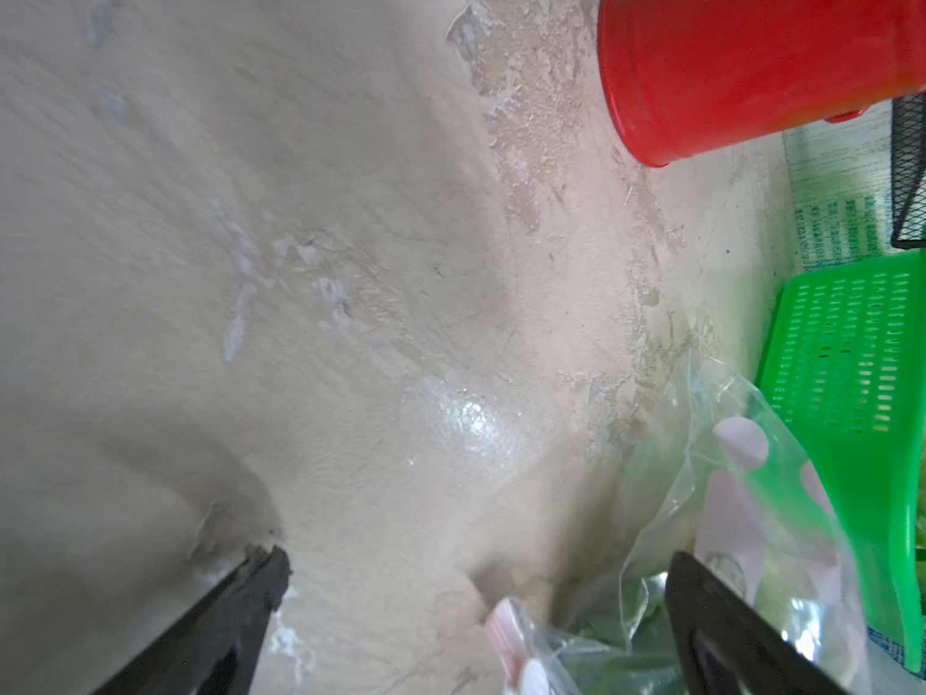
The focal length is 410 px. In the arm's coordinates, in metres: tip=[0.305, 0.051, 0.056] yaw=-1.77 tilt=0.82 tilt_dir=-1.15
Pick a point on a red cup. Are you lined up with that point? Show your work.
Red cup: pixel (729, 64)
Where the gripper would land if it went straight down: (388, 511)
Gap right in the image ≈ 0.118 m
Gap up in the image ≈ 0.146 m
Image right, in the arm's axes = (cos(yaw), sin(yaw)) = (cos(-1.77), sin(-1.77)) = (-0.198, -0.980)
Image up, in the arm's axes = (-sin(yaw), cos(yaw)) = (0.980, -0.198)
Move = gap right * image right + gap up * image up = 0.118 * (-0.198, -0.980) + 0.146 * (0.980, -0.198) = (0.120, -0.145) m
New position = tip + move = (0.305, 0.051) + (0.120, -0.145) = (0.425, -0.094) m
Length of the move = sqrt(0.120^2 + (-0.145)^2) = 0.188 m
Lined up (within 0.02 m)? 0.188 >= 0.02, so no
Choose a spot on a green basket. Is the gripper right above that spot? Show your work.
Green basket: pixel (854, 360)
Where the gripper would land if it went straight down: (388, 511)
Gap right in the image ≈ 0.333 m
Gap up in the image ≈ 0.027 m
Image right, in the arm's axes = (cos(yaw), sin(yaw)) = (cos(-1.77), sin(-1.77)) = (-0.198, -0.980)
Image up, in the arm's axes = (-sin(yaw), cos(yaw)) = (0.980, -0.198)
Move = gap right * image right + gap up * image up = 0.333 * (-0.198, -0.980) + 0.027 * (0.980, -0.198) = (-0.039, -0.332) m
New position = tip + move = (0.305, 0.051) + (-0.039, -0.332) = (0.266, -0.281) m
Length of the move = sqrt((-0.039)^2 + (-0.332)^2) = 0.334 m
Lined up (within 0.02 m)? 0.334 >= 0.02, so no
